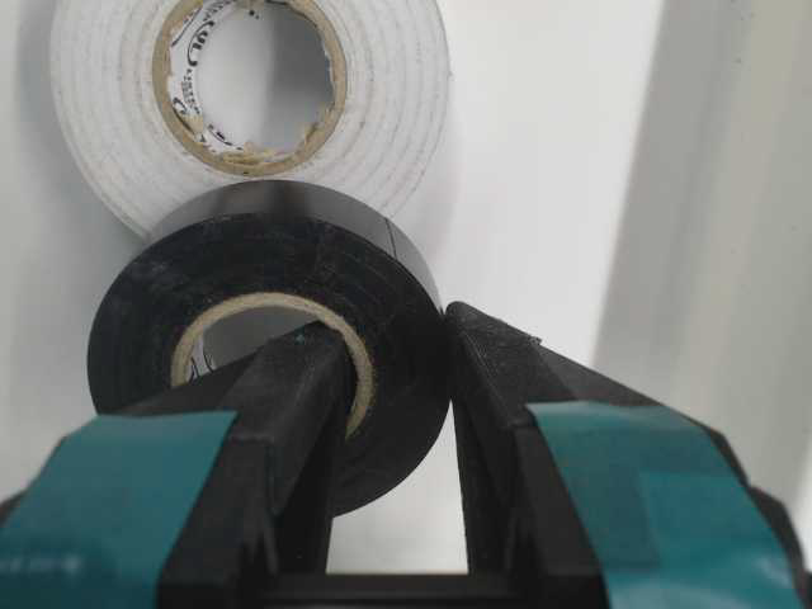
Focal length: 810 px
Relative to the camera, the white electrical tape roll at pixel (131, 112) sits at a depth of 15 centimeters.
